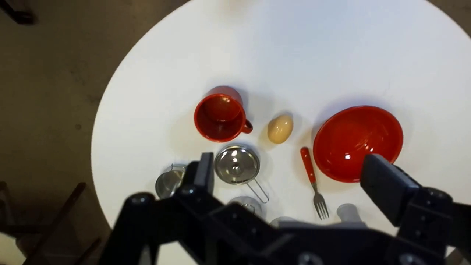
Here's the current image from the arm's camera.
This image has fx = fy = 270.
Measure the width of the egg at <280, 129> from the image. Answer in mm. about 52 mm
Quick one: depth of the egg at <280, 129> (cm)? about 52.7 cm
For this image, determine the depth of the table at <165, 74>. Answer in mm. about 536 mm
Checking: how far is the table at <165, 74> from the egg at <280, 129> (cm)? about 25.3 cm
